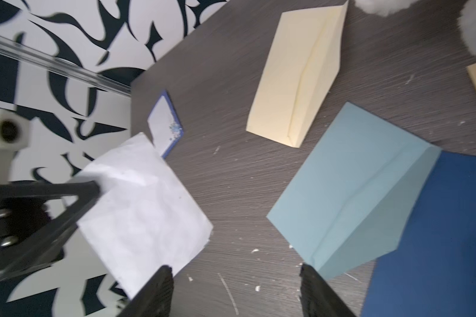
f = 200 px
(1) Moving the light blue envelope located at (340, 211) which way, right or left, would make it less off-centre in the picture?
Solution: Left
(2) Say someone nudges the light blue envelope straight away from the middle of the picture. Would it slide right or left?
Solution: Right
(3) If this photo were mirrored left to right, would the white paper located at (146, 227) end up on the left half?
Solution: No
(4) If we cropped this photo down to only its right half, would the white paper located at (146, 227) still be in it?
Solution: No
